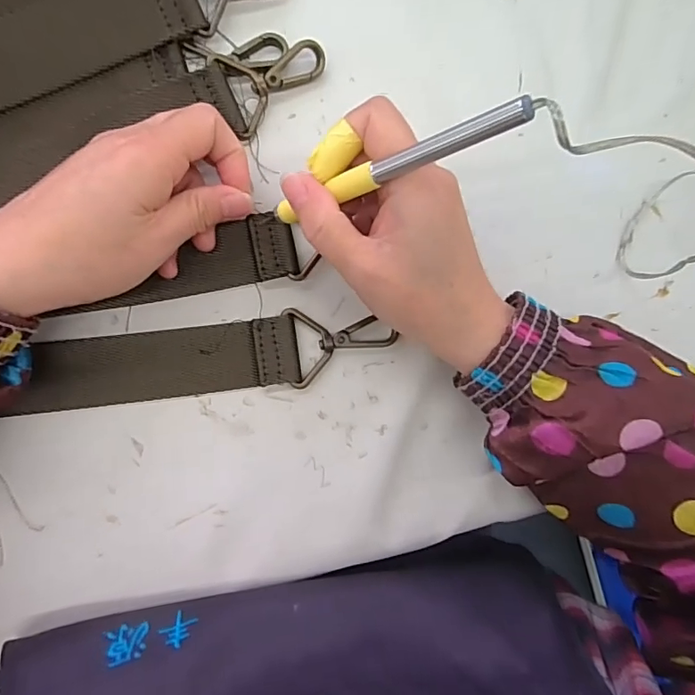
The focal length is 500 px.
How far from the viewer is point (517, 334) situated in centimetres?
23.0

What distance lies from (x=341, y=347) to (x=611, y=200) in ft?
0.60

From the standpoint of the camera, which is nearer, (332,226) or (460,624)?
(332,226)

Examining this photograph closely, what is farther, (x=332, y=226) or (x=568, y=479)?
(x=568, y=479)

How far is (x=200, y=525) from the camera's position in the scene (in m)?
0.26

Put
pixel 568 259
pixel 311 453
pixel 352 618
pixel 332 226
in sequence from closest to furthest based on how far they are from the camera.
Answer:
1. pixel 332 226
2. pixel 352 618
3. pixel 311 453
4. pixel 568 259

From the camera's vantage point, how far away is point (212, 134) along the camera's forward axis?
0.737 feet

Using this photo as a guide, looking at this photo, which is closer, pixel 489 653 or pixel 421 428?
pixel 489 653

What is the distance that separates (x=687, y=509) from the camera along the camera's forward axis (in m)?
0.23

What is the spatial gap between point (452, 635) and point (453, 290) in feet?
0.54

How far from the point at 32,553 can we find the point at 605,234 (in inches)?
14.09

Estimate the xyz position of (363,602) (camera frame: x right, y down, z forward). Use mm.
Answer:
(8, 128, 248)

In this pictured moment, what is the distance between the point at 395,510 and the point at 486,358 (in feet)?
0.32

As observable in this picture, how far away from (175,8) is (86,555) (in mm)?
283

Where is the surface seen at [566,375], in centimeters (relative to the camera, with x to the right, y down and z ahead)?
(10.0, 1.3, 22.7)

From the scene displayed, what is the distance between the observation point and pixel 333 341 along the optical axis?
0.874 feet

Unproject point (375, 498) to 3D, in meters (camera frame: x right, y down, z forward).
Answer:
(0.015, 0.081, 0.266)

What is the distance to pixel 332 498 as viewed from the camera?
264 mm

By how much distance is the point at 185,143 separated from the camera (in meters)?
0.22

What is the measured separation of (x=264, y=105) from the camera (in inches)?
10.64

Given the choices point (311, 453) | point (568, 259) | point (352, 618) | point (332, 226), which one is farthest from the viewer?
point (568, 259)

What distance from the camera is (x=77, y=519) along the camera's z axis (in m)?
0.25

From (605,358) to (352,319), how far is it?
0.416 feet
